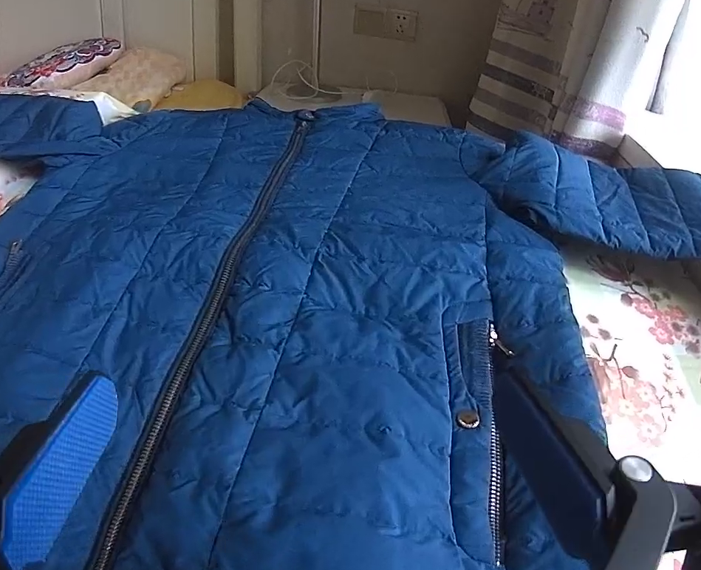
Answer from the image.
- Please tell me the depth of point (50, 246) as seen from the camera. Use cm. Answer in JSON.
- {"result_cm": 31.1}
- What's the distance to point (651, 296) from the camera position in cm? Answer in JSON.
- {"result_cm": 36.0}
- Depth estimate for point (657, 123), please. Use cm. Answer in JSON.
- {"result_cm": 61.1}
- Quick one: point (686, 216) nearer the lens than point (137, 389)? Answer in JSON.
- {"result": false}
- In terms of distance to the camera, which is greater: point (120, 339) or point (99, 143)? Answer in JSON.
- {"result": "point (99, 143)"}
